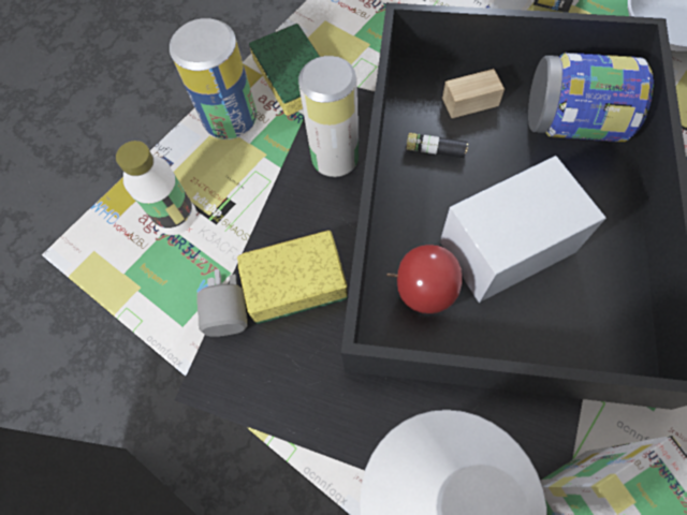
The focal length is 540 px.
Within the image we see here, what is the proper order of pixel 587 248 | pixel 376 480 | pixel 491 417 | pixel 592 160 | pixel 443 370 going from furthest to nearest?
pixel 592 160, pixel 587 248, pixel 491 417, pixel 443 370, pixel 376 480

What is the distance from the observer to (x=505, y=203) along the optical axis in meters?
0.491

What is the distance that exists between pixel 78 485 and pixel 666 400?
709 mm

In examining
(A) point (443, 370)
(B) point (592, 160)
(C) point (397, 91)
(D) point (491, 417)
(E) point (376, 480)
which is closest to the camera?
(E) point (376, 480)

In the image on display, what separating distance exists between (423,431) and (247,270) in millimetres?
305

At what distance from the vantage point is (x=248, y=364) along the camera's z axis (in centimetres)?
52.3

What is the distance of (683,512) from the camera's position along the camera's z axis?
32.5cm

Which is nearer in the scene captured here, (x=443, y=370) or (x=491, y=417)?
(x=443, y=370)

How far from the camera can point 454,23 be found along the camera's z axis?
606 millimetres

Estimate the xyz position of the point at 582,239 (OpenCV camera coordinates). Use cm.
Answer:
(22.7, -1.7, 51.3)

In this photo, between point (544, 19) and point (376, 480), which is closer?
point (376, 480)

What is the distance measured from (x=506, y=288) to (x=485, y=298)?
0.024 meters

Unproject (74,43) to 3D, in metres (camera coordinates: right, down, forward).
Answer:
(-0.755, -0.601, 1.513)

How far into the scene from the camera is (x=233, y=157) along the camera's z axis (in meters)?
0.621

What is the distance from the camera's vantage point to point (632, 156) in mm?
594

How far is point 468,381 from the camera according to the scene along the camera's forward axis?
0.488 meters

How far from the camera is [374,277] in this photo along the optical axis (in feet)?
1.806

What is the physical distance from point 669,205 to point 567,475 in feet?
0.899

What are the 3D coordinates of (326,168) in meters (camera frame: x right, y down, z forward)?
(-0.018, -0.096, 0.586)

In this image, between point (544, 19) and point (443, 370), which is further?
point (544, 19)

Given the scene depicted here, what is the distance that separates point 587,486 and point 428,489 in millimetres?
188

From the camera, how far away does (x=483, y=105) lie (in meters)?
0.619

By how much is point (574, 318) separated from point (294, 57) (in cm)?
42.5
